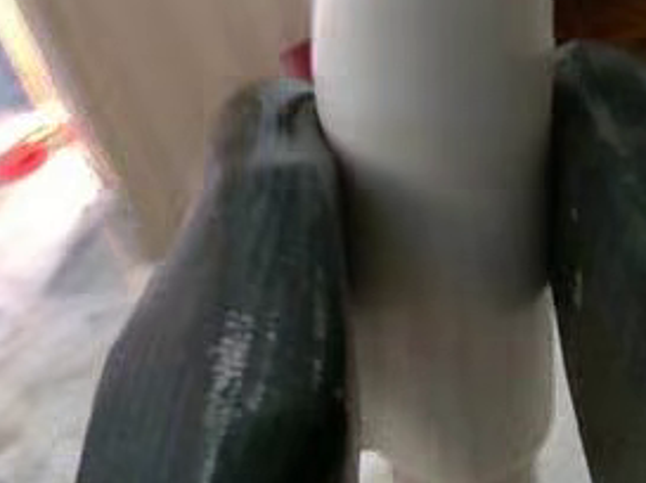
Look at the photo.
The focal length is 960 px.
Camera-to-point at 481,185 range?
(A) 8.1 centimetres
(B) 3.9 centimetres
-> (A)
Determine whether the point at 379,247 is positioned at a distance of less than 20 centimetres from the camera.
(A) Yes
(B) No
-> (A)
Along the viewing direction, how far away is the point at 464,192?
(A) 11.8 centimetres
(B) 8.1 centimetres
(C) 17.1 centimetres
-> (B)
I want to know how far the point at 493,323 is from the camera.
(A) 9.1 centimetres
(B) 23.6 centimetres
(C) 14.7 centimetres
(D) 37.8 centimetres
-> (A)
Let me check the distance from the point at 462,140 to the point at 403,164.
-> 0.5 centimetres
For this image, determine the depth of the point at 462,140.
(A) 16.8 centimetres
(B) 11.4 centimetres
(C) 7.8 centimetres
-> (C)
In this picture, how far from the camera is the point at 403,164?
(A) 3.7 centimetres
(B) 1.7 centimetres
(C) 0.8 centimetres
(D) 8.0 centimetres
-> (D)
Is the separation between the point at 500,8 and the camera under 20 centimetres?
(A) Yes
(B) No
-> (A)
